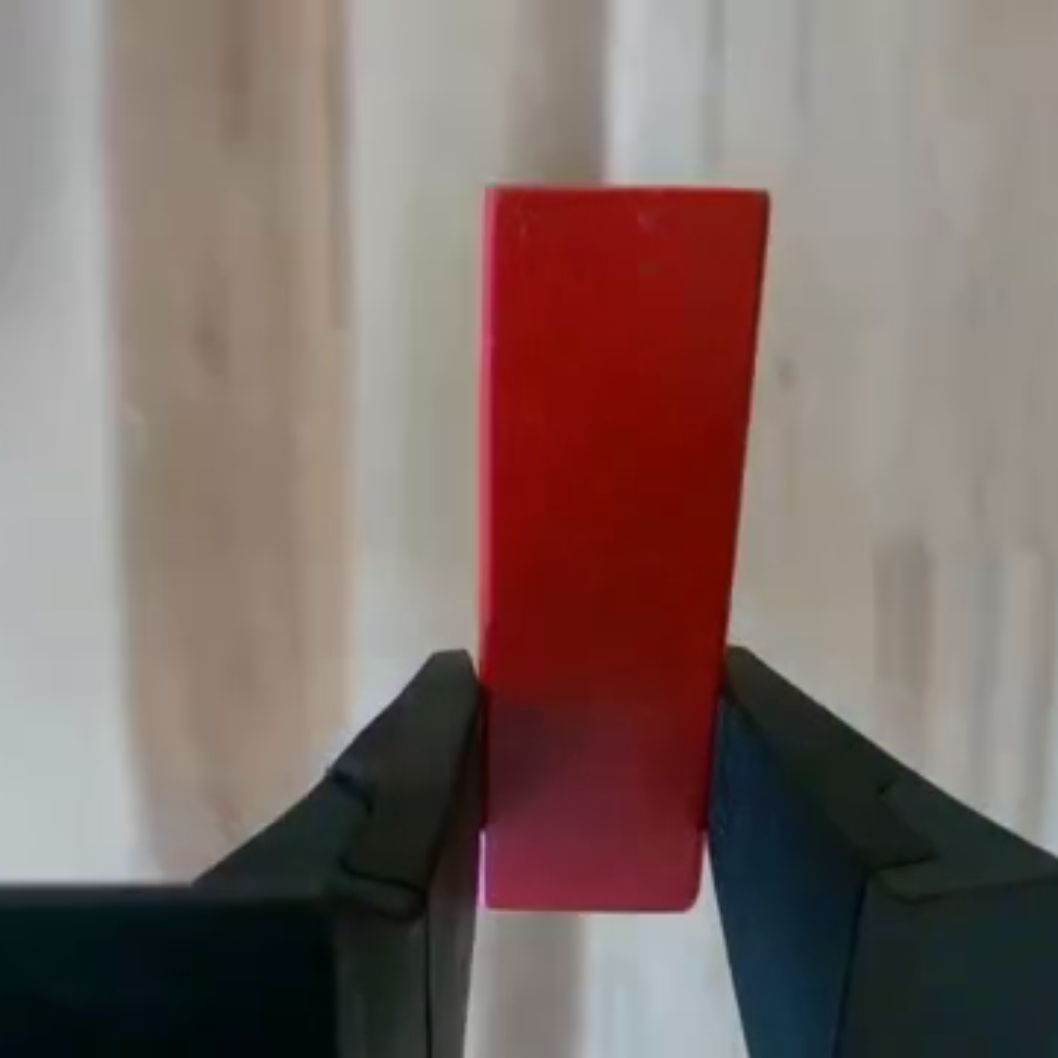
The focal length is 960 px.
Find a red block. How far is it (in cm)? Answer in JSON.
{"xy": [624, 265], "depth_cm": 8.2}
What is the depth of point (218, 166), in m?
0.165
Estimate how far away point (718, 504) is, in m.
0.087
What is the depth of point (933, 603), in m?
0.164
